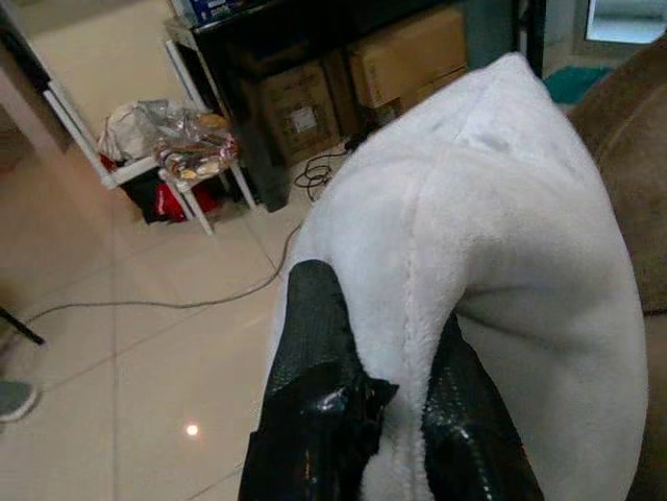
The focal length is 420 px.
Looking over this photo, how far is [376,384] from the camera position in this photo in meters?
0.059

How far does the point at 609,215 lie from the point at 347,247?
78 mm

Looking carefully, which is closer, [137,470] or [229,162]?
[137,470]

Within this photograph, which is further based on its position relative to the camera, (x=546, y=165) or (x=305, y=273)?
(x=546, y=165)

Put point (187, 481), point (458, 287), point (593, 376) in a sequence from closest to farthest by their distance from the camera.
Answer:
point (458, 287), point (593, 376), point (187, 481)

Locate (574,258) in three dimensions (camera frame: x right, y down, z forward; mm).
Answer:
(49, 2, 86)

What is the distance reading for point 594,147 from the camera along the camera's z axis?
1.491 feet

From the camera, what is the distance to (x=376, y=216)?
6.5cm

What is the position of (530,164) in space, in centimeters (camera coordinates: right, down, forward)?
(4.5, -1.9, 9.7)

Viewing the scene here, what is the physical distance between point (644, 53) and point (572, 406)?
0.524 metres

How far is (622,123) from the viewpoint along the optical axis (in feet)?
1.445

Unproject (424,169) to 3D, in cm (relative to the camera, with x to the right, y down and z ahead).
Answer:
(1.5, -1.3, 7.0)

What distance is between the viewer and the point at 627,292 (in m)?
0.101

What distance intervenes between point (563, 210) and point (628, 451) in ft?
0.205

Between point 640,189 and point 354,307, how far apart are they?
19.50 inches

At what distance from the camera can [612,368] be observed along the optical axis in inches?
3.81

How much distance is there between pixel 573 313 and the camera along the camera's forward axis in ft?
0.299

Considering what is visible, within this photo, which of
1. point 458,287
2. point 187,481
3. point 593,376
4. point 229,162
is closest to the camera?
point 458,287

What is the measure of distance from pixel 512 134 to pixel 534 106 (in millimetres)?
28

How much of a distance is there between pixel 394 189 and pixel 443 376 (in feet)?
0.094

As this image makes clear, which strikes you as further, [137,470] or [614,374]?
[137,470]

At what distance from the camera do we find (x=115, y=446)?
1.029 metres

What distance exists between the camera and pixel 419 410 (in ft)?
0.194
